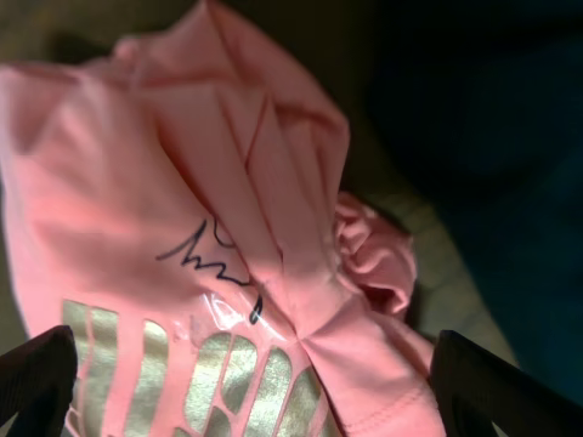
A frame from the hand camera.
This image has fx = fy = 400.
What is the separation between the fingertips and the teal garment at x=507, y=96 in m? Leave out the unit. 0.111
how far left-right is the pink garment at x=193, y=247 relative to the hand
Use m. Leave out the unit. Use signs: + is left. +0.018
Tell me whether the jaws would still fall short of the pink garment at x=193, y=247 once pushed 0.06 m along their axis. nope
